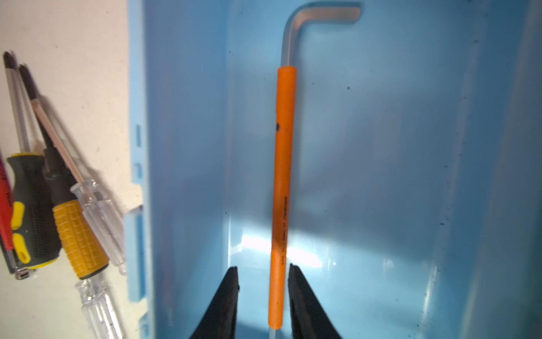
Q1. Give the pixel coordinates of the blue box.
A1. (x=411, y=147)

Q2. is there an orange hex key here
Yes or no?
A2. yes

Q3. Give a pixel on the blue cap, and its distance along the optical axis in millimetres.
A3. I can't answer that: there isn't a blue cap in the photo.

